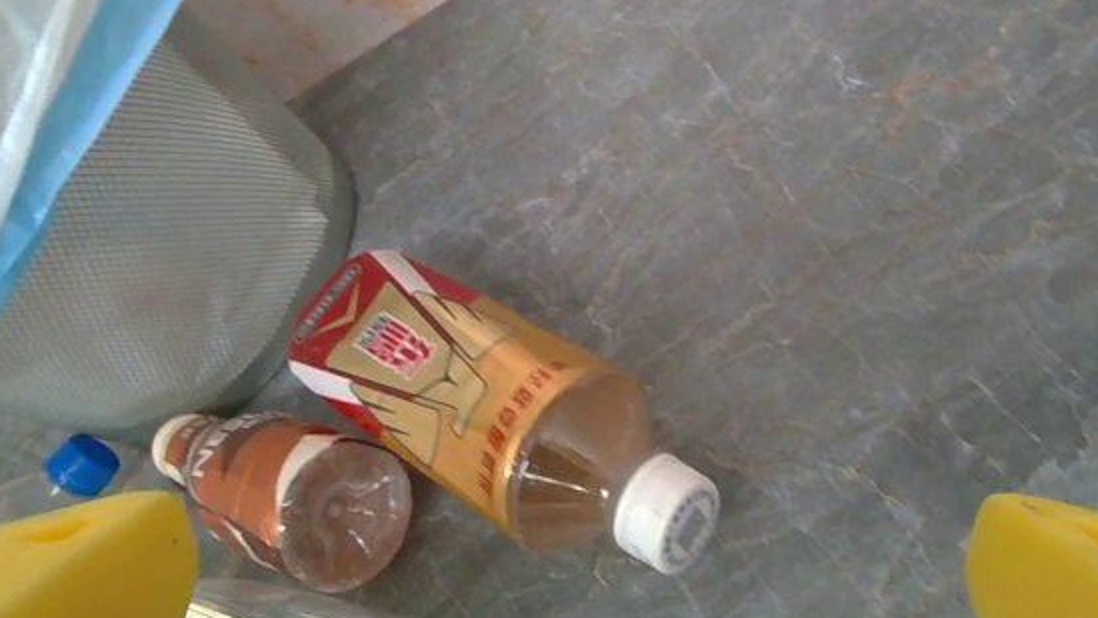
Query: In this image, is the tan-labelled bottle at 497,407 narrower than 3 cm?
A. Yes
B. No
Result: B
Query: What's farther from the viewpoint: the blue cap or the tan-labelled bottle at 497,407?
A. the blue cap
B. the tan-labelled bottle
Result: A
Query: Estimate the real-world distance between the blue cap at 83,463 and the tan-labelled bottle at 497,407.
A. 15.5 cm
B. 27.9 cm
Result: B
